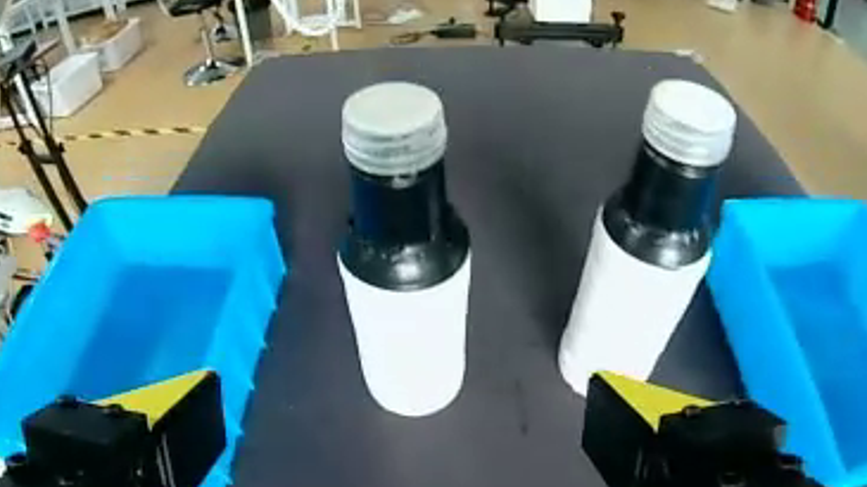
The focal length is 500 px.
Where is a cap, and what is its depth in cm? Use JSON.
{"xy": [393, 122], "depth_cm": 18.1}
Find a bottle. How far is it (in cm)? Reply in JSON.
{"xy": [652, 236], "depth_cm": 21.3}
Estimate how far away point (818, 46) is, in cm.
266.5
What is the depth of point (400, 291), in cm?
21.2
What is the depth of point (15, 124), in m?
1.128
